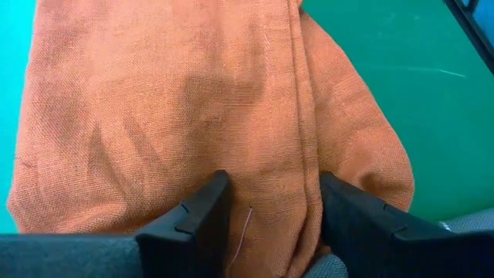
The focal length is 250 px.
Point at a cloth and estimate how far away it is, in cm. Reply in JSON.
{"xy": [184, 88], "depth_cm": 10.6}
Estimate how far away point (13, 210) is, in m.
0.092
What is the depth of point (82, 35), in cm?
11.8
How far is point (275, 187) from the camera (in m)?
0.101
